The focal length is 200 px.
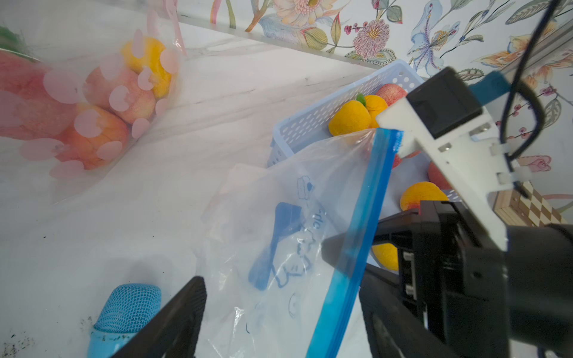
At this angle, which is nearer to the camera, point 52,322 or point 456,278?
point 456,278

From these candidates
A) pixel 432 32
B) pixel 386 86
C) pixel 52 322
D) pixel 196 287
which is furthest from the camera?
pixel 432 32

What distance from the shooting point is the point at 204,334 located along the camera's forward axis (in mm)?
204

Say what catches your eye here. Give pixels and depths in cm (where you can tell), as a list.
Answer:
- pale blue basket [309,124]: 30.0 cm
- blue mesh tube [126,307]
- zip-top bag [278,217]

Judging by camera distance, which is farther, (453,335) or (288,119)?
(288,119)

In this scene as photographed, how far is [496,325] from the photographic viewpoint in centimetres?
9.1

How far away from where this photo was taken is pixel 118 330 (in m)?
0.156

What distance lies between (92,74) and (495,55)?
2.920ft

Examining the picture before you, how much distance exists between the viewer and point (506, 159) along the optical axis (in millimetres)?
118

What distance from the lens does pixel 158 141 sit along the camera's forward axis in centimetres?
26.7

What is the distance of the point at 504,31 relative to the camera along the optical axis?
20.02 inches

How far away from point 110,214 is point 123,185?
0.033 meters

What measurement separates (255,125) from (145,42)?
160mm

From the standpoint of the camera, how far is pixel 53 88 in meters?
0.147

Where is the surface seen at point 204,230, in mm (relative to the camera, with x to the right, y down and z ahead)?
(-96, 64, 242)

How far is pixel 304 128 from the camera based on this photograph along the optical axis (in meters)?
0.295

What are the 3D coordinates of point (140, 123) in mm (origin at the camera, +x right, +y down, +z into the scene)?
(-165, -55, 230)

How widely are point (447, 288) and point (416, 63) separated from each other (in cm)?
64.8
